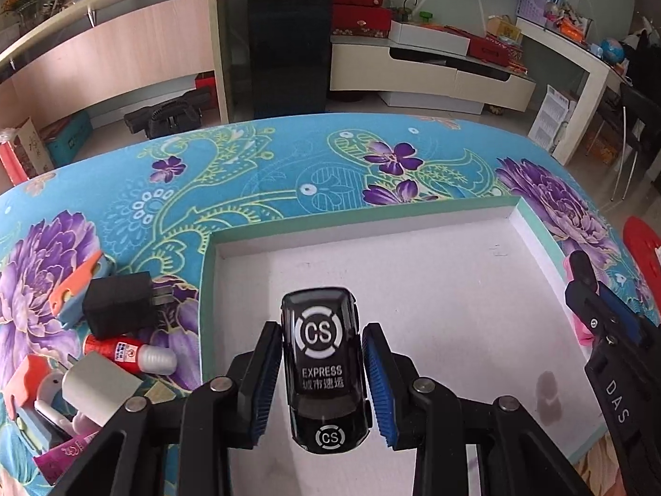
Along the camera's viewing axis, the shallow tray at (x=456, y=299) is 0.201 metres out.
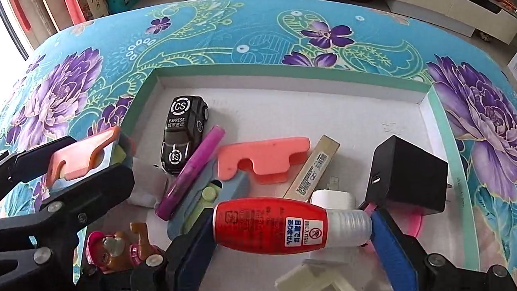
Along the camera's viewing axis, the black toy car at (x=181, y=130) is 0.175 metres out.
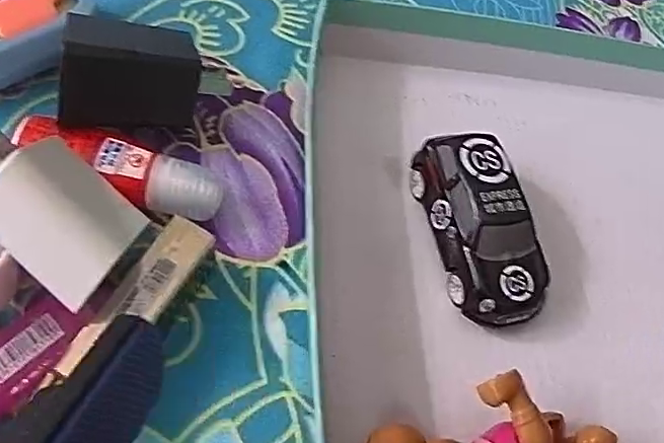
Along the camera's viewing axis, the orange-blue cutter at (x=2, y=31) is 0.201 metres out.
